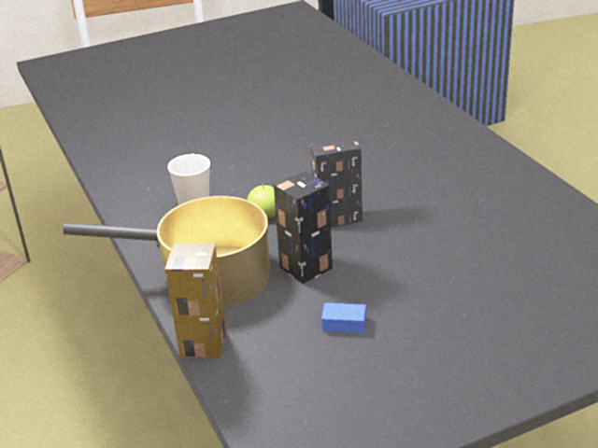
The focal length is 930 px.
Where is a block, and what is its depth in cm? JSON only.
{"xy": [344, 317], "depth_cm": 158.5}
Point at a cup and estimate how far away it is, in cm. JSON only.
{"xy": [190, 177], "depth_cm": 184.8}
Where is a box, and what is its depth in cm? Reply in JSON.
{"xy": [341, 178], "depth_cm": 180.9}
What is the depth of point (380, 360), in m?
1.531
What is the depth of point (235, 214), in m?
1.779
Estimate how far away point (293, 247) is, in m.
1.687
